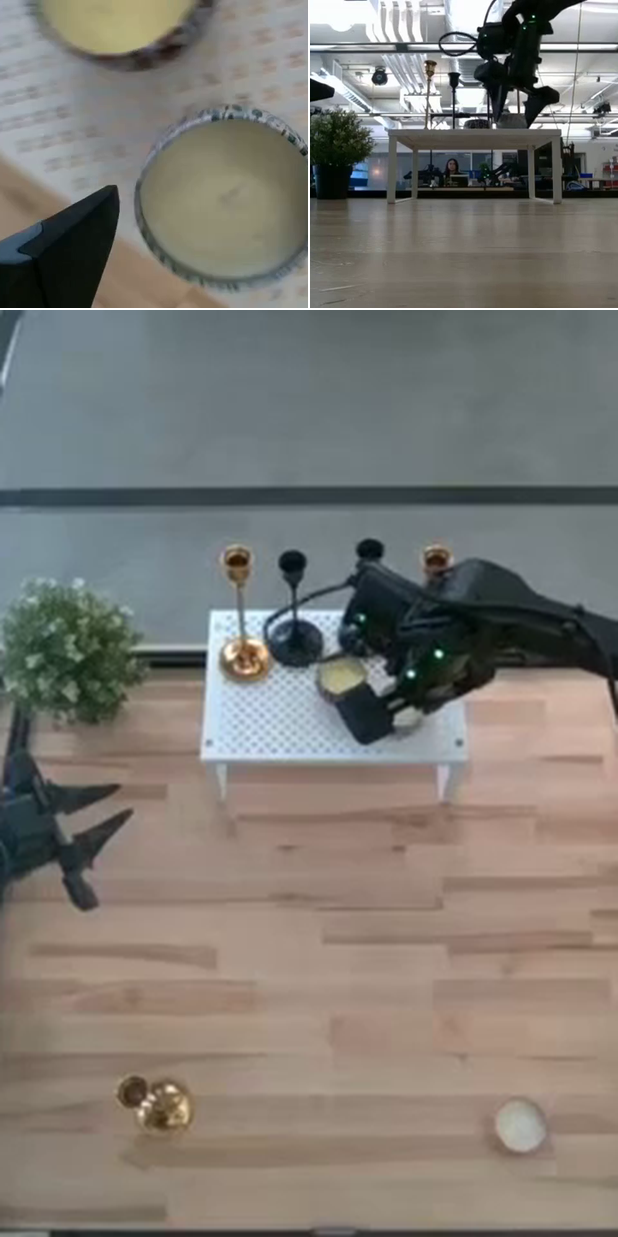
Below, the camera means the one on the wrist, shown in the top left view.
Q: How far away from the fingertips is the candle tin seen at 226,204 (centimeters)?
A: 2.0 cm
